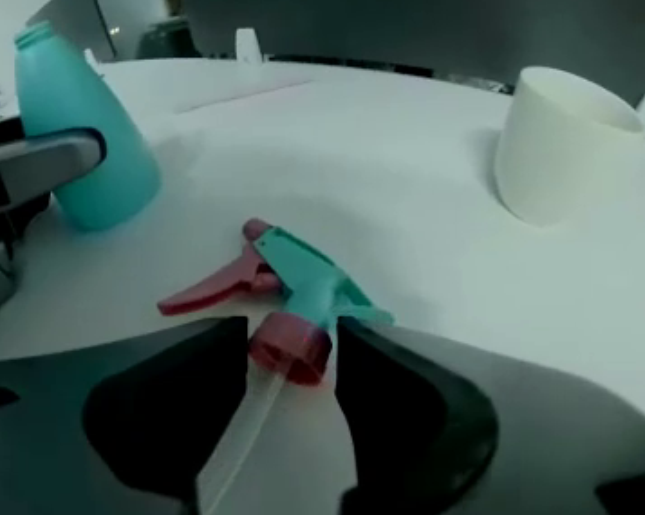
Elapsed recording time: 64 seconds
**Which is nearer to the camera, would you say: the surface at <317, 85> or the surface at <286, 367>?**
The surface at <286, 367>.

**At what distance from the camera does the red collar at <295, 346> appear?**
10.4 cm.

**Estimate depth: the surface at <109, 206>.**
15.2 cm.

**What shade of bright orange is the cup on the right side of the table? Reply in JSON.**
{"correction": "The cup is not orange", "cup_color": "white"}

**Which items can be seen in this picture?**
A teal bottle, a red and teal spray nozzle with a clear tube, a white cup, a white table and gripper jaws are in view.

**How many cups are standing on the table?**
Just one

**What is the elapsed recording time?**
The elapsed recording time is 64 seconds.

